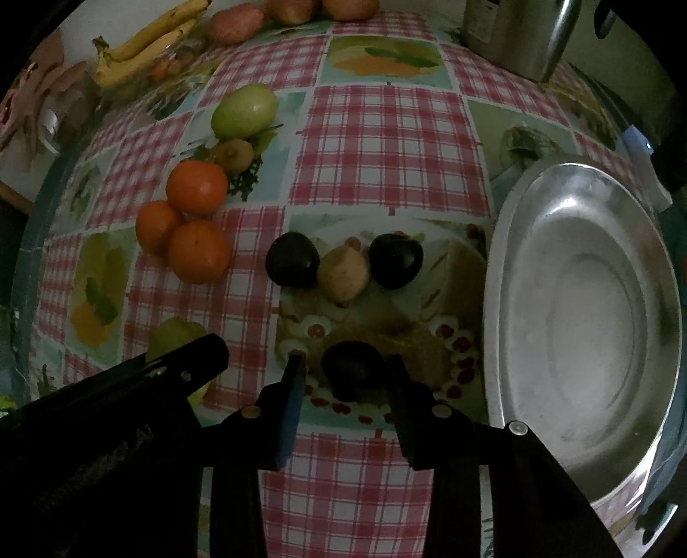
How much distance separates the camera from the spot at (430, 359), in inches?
About 4.9 inches

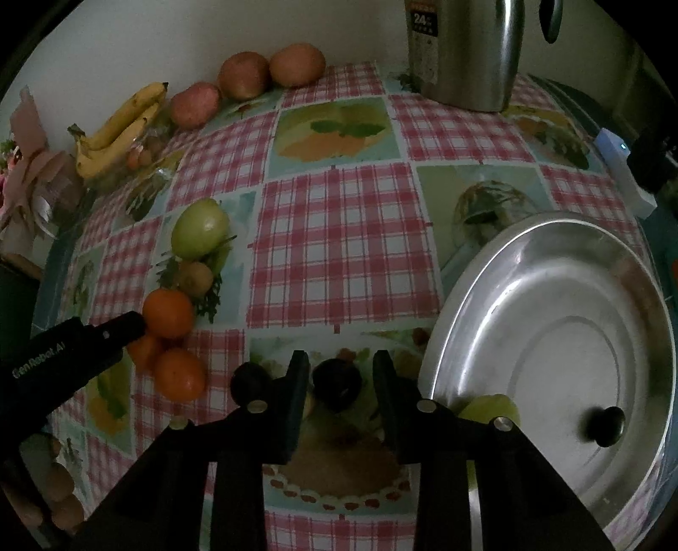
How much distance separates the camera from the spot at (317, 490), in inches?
About 4.7 inches

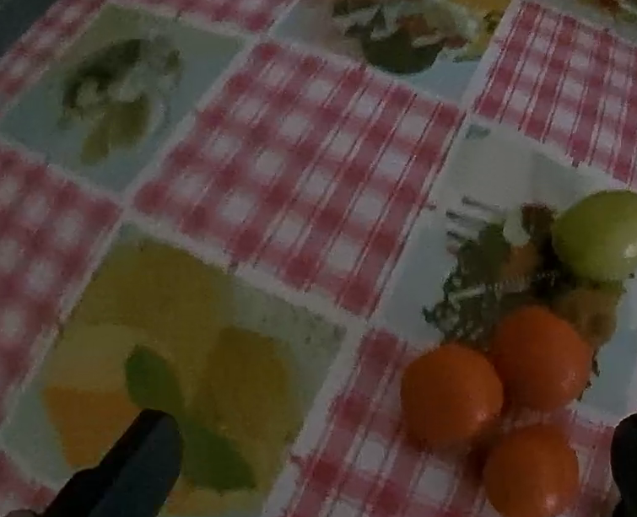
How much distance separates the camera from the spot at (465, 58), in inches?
About 10.5 inches

